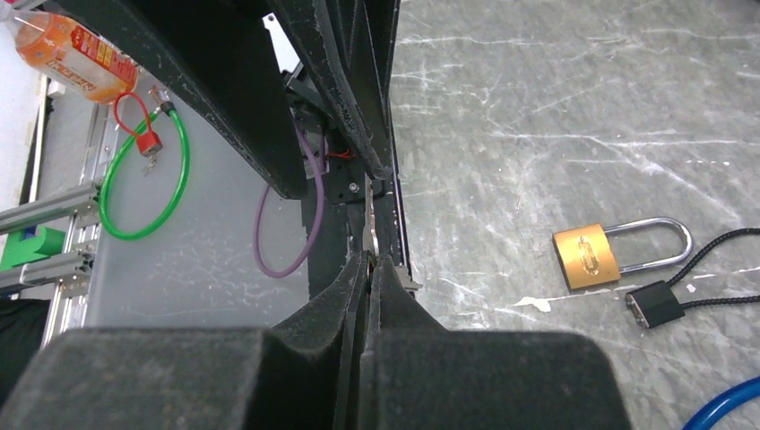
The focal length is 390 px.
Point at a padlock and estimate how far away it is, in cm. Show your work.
Position in the image: (582, 244)
Endpoints: (560, 262), (689, 232)
Span in pixels = √((689 - 560)² + (262 - 232)²) = 132 px
True span ≈ 11.8 cm
Depth = focal length × true span / span in pixels = 390 × 11.8 / 132 = 34.9 cm
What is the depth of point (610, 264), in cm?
35.9
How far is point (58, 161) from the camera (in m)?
2.145
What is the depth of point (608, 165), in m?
0.403
